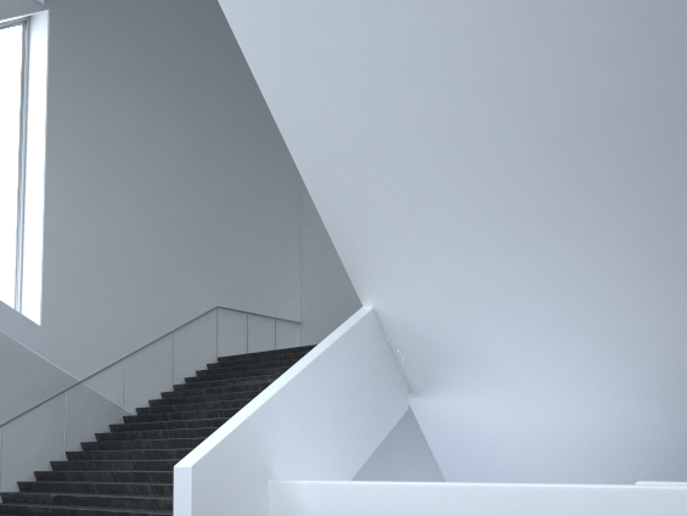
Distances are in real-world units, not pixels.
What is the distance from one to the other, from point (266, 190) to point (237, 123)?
1764 millimetres

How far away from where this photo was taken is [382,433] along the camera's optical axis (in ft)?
55.2

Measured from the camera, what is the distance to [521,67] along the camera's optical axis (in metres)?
11.0

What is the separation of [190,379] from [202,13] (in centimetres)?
814

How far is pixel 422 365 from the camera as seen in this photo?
17385mm

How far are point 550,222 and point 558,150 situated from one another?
123 centimetres

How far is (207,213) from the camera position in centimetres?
2322

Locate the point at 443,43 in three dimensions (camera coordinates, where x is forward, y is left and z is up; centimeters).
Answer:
(1146, -103, 223)

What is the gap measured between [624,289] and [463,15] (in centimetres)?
385

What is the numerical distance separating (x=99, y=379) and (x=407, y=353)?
6062mm

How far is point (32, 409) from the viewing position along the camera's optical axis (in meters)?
18.1

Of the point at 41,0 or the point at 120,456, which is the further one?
the point at 41,0

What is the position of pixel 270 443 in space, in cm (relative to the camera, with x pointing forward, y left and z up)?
(1312, 89, -227)

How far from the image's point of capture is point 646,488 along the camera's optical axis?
939 cm

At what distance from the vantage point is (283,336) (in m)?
25.3

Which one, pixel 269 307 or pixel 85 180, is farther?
pixel 269 307

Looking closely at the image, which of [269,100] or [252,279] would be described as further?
[252,279]

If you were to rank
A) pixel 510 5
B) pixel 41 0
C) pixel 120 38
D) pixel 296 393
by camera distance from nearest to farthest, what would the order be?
pixel 510 5
pixel 296 393
pixel 41 0
pixel 120 38

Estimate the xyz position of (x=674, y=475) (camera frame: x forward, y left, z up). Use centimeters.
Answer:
(1514, -452, -299)

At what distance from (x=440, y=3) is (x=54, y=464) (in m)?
11.2

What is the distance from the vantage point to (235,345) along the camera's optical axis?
77.3 ft

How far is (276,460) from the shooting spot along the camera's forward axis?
13232 millimetres

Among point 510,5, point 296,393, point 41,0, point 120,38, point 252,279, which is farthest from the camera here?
point 252,279
